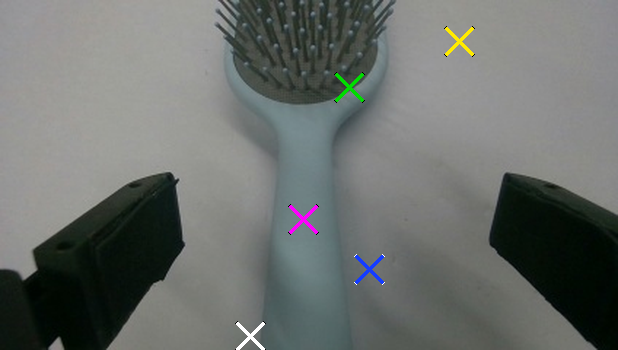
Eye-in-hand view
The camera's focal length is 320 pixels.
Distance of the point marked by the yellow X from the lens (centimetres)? 15.7 centimeters
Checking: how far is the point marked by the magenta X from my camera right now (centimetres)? 10.7 centimeters
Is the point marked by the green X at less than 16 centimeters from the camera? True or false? true
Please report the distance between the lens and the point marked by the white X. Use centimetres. 11.5 centimeters
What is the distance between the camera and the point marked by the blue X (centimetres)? 12.2 centimeters
